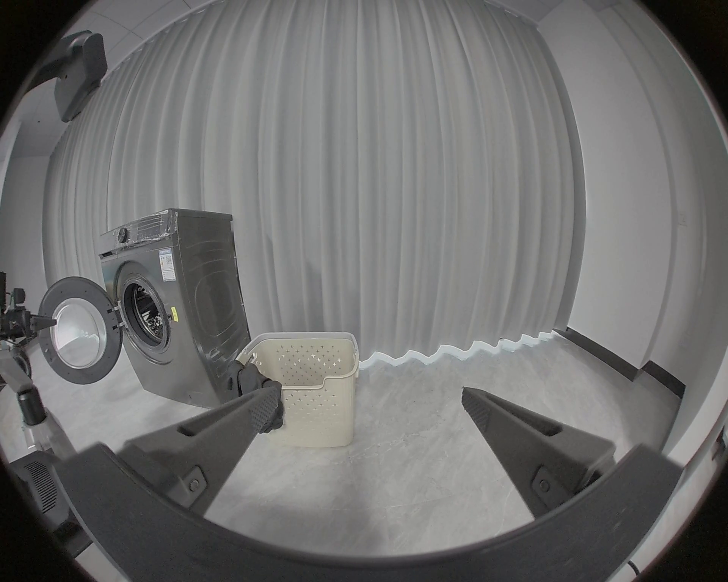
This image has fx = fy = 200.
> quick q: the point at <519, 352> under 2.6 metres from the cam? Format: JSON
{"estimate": true}
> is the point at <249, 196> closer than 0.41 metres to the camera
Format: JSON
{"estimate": false}
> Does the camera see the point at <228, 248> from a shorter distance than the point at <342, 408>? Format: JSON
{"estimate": false}
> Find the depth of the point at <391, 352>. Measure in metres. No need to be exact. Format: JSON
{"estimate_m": 1.07}
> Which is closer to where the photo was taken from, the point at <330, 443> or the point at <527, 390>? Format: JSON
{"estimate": "point at <330, 443>"}
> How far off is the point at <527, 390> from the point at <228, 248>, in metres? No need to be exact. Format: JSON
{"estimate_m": 1.63}
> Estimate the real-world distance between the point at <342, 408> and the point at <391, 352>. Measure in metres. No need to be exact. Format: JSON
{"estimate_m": 0.60}
